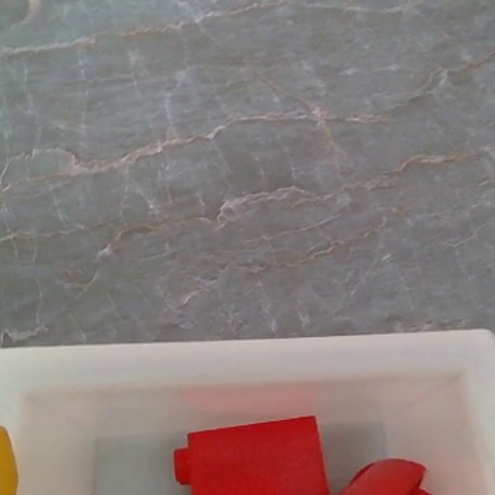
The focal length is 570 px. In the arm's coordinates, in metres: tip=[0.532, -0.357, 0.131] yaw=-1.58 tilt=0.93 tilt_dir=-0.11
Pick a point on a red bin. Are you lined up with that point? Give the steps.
Red bin: pixel (240, 356)
Spot straight below the gripper: (254, 486)
Offset right in the picture ≈ -0.006 m
Offset up in the picture ≈ 0.025 m
Picture right, in the arm's axes = (cos(yaw), sin(yaw)) = (cos(-1.58), sin(-1.58)) = (-0.009, -1.000)
Picture up, in the arm's axes = (-sin(yaw), cos(yaw)) = (1.000, -0.009)
Move = offset right × picture right + offset up × picture up = -0.006 × (-0.009, -1.000) + 0.025 × (1.000, -0.009) = (0.025, 0.006) m
Target = tip + move = (0.532, -0.357) + (0.025, 0.006) = (0.557, -0.351) m
Length of the move = √(0.025² + 0.006²) = 0.026 m
Lined up (within 0.02 m)? 0.026 ≥ 0.02, so no
